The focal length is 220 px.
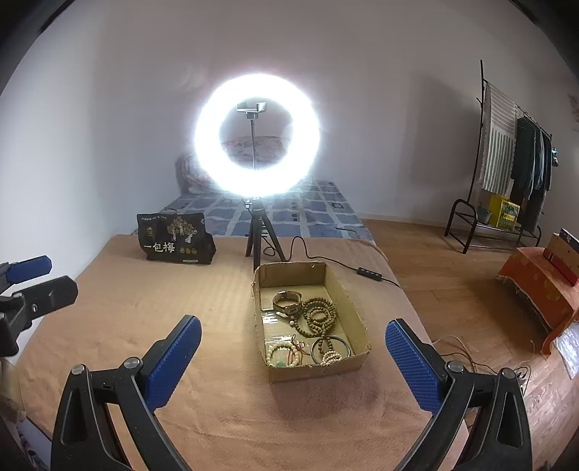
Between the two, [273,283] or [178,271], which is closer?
[273,283]

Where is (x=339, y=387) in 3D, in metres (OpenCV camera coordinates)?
(0.078, 0.217, 0.306)

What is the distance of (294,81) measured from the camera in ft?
4.254

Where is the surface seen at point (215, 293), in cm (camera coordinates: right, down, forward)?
(-17.7, 9.6, 49.4)

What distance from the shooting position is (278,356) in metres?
0.351

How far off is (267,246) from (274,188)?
25.1 centimetres

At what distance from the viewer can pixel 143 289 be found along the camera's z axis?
1.557 feet

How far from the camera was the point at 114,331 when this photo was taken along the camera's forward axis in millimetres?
344

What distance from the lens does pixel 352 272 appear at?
23.39 inches

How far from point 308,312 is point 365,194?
1562 mm

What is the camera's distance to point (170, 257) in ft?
1.914

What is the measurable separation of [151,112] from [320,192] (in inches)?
42.77

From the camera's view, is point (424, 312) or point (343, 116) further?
point (343, 116)

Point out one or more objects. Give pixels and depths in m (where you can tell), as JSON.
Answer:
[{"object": "clothes rack", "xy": [507, 174]}, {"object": "orange-draped stand", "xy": [536, 290]}, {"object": "black printed bag", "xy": [176, 237], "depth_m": 0.563}, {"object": "small tripod", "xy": [257, 232], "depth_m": 0.529}, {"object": "lit ring light", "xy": [257, 136]}, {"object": "open cardboard box", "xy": [355, 317], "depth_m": 0.374}]

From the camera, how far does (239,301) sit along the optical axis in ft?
1.566

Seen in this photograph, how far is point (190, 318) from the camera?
3.95 inches

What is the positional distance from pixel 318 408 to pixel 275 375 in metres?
0.087

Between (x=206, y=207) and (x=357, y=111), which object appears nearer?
(x=206, y=207)
